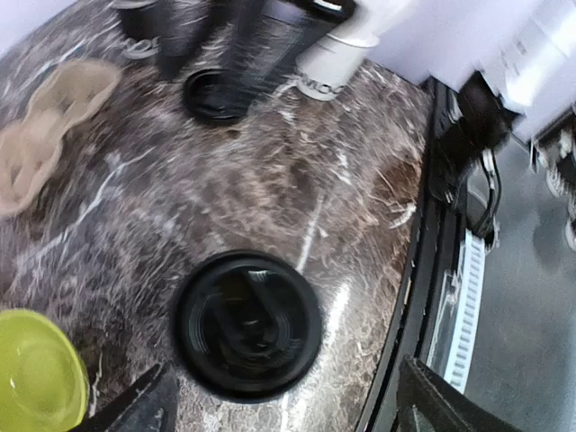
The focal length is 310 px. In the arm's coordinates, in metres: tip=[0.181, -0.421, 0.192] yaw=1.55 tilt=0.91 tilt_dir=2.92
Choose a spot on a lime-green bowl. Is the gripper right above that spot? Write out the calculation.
Lime-green bowl: pixel (42, 369)
Where the gripper would land: (259, 374)
Gap right in the picture ~ -0.177 m
Gap up in the picture ~ -0.026 m
Picture right, in the arm's axes = (cos(yaw), sin(yaw)) = (cos(1.55), sin(1.55)) = (0.021, 1.000)
Picture up, in the arm's axes = (-sin(yaw), cos(yaw)) = (-1.000, 0.021)
Move = gap right * picture right + gap up * picture up = -0.177 * (0.021, 1.000) + (-0.026) * (-1.000, 0.021) = (0.022, -0.178) m
Goal = tip + move = (0.181, -0.421) + (0.022, -0.178) = (0.203, -0.599) m
Length of the move = sqrt(0.022**2 + (-0.178)**2) = 0.179 m
Lined up (within 0.02 m)? 0.179 >= 0.02, so no
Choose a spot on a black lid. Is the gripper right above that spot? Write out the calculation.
Black lid: pixel (248, 321)
Where the gripper would land: (259, 374)
Gap right in the picture ~ -0.007 m
Gap up in the picture ~ 0.027 m
Picture right, in the arm's axes = (cos(yaw), sin(yaw)) = (cos(1.55), sin(1.55)) = (0.021, 1.000)
Picture up, in the arm's axes = (-sin(yaw), cos(yaw)) = (-1.000, 0.021)
Move = gap right * picture right + gap up * picture up = -0.007 * (0.021, 1.000) + 0.027 * (-1.000, 0.021) = (-0.027, -0.006) m
Goal = tip + move = (0.181, -0.421) + (-0.027, -0.006) = (0.154, -0.427) m
Length of the move = sqrt((-0.027)**2 + (-0.006)**2) = 0.028 m
Lined up (within 0.02 m)? 0.028 >= 0.02, so no
